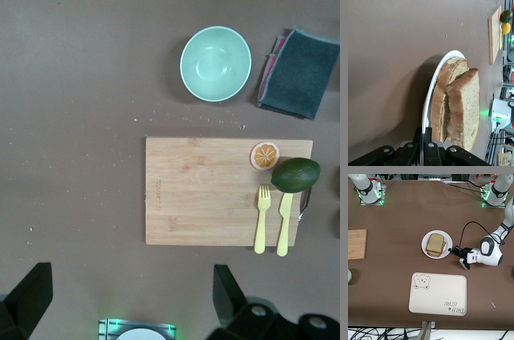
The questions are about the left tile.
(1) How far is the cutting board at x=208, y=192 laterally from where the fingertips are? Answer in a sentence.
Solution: The side offset from the fingertips to the cutting board at x=208, y=192 works out to 5.1 inches right.
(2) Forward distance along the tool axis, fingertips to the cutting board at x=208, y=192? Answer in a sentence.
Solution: The fingertips would come level with the cutting board at x=208, y=192 after a forward move of 15.8 inches.
